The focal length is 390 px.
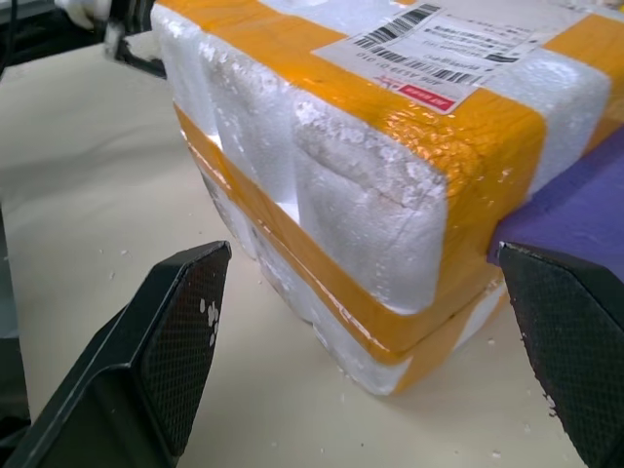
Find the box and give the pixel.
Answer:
(390,194)

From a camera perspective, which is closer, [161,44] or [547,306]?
[547,306]

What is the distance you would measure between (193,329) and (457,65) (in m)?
0.117

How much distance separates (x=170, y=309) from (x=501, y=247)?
0.081 meters

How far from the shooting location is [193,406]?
7.4 cm

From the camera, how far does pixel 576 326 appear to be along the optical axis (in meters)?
0.071

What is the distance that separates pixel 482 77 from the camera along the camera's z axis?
0.122 meters

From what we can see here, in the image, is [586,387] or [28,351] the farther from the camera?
[28,351]

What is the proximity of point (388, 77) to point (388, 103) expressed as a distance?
1.7 centimetres

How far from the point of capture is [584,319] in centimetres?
6.9

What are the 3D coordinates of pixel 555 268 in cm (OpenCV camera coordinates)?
(5.0, 0.7, 7.8)

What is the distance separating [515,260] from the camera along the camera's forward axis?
0.306 ft

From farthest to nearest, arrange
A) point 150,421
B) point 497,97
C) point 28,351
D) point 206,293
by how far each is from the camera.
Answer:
point 28,351 > point 497,97 > point 206,293 > point 150,421

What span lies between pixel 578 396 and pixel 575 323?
0.013 meters

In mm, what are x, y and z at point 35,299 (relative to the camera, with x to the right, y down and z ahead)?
(-244, 59, 339)

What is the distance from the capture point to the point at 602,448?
6.4 cm

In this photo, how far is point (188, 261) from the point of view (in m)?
0.078

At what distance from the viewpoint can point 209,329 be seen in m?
0.085
